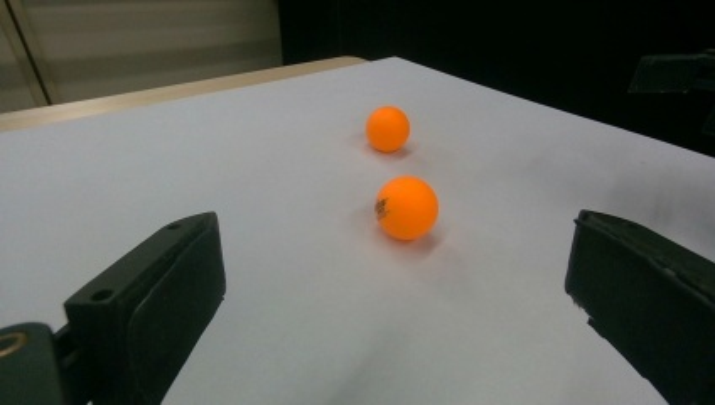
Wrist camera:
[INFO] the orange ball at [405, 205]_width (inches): 1.5
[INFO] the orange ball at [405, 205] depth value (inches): 8.5
